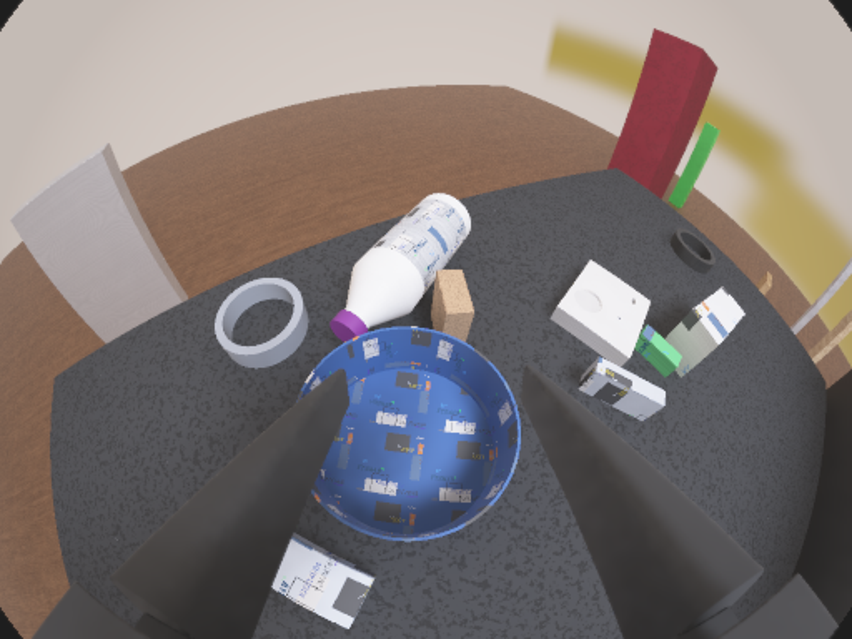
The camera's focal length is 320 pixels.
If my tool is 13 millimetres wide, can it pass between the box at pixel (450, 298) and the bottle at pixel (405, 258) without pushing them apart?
Nope.
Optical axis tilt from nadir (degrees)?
37°.
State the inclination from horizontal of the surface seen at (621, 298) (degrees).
1°.
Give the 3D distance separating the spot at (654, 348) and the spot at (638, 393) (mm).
85 millimetres.
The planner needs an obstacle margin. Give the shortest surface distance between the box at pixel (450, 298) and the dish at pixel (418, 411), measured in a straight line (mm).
17 millimetres.
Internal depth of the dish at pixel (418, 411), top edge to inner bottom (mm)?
58 millimetres.
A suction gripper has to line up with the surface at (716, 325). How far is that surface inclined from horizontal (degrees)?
1°.
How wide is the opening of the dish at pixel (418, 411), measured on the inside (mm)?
141 millimetres.
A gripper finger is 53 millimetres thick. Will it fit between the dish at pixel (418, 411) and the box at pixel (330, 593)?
Nope.
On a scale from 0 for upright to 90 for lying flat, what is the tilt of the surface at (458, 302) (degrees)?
90°.
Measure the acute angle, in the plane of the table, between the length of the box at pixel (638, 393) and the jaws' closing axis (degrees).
30°.
